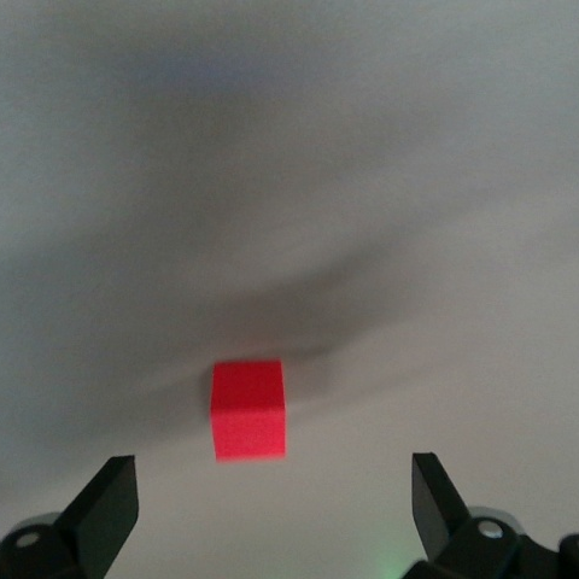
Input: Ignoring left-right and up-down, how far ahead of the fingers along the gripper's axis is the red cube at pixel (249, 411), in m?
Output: 0.055 metres
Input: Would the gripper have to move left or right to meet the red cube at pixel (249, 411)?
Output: Left
